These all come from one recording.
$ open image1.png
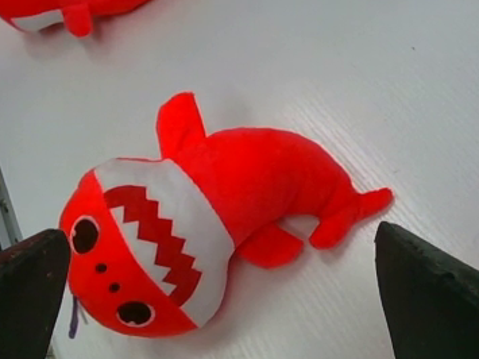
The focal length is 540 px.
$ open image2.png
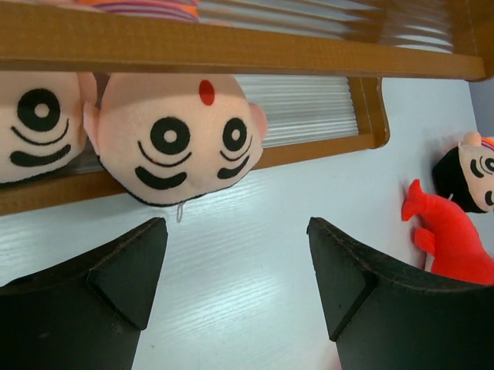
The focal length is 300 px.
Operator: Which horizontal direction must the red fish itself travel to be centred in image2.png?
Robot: left
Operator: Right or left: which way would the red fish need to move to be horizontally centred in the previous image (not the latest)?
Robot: right
